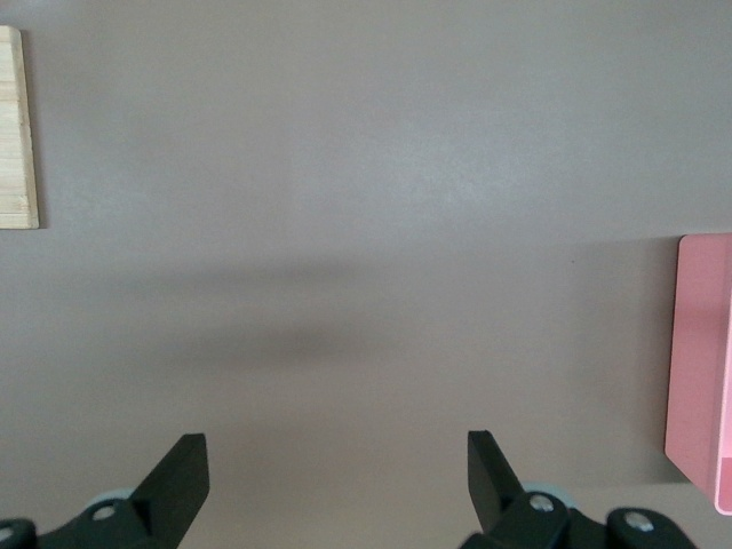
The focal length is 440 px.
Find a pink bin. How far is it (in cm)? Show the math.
Location: (700, 389)
Endpoints: (698, 235), (698, 486)
Apparent span = 486 − 235 = 251 px
Real span ≈ 29.8 cm
Distance from the camera = focal length × real span / apparent span = 440 × 29.8 / 251 = 52.2 cm
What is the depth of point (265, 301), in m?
0.570
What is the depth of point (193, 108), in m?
0.538
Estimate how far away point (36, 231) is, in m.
0.560
